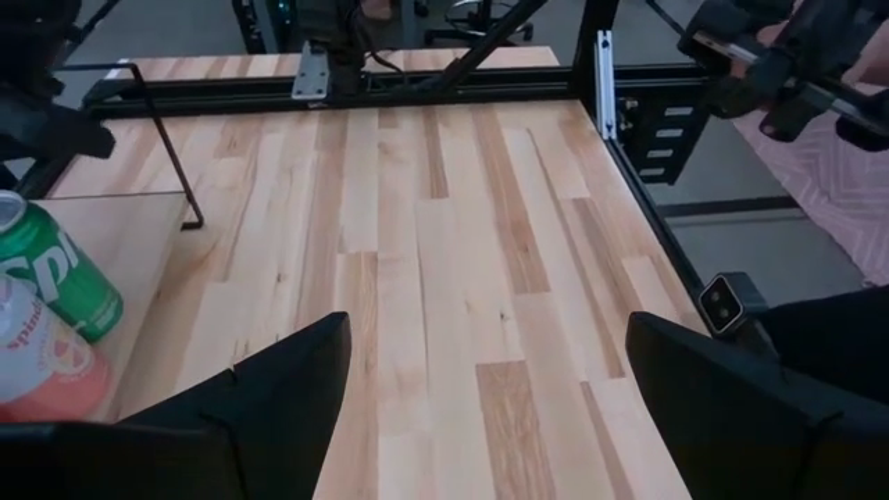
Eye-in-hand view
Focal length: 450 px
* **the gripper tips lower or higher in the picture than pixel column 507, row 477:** Higher
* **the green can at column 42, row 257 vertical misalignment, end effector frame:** Down: 4.9 cm
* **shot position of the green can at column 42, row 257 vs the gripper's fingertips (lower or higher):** Higher
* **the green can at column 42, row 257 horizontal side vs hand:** Left
